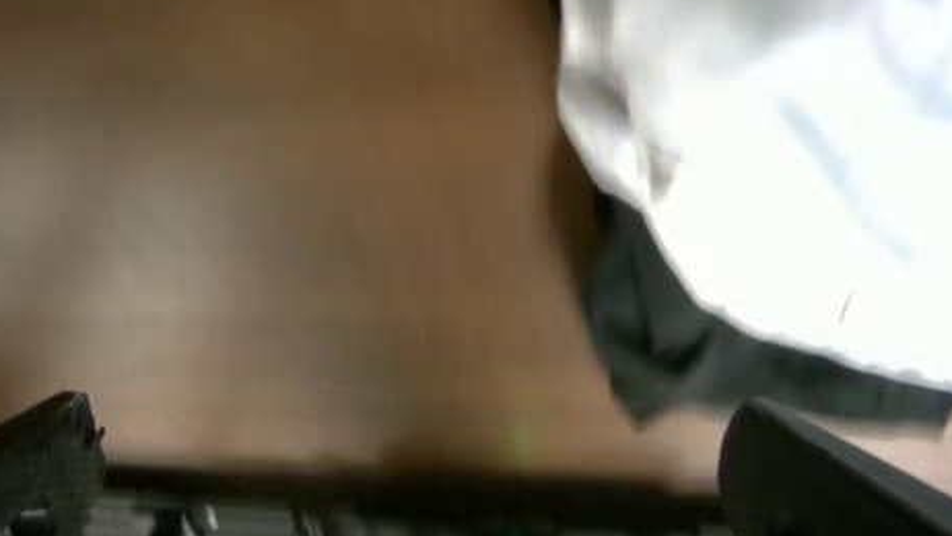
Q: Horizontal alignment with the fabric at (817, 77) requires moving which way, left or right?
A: right
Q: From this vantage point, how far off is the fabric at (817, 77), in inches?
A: 7.1
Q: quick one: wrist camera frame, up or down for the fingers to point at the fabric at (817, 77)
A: up
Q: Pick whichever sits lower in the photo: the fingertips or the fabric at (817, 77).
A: the fingertips
